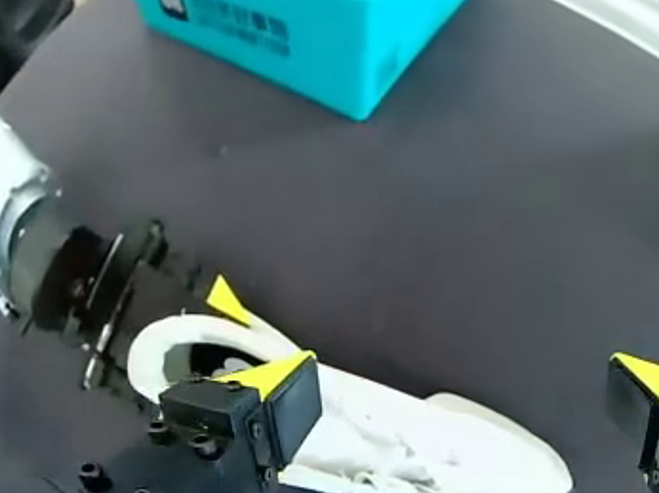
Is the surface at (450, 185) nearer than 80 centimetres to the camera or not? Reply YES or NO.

YES.

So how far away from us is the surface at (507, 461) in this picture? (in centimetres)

About 19.5 centimetres.

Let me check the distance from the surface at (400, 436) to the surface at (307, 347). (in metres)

Roughly 0.119 metres.

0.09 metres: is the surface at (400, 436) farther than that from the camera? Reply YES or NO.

YES.

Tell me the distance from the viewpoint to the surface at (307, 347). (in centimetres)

Approximately 30.2 centimetres.

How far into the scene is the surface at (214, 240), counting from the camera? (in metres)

Roughly 0.338 metres.

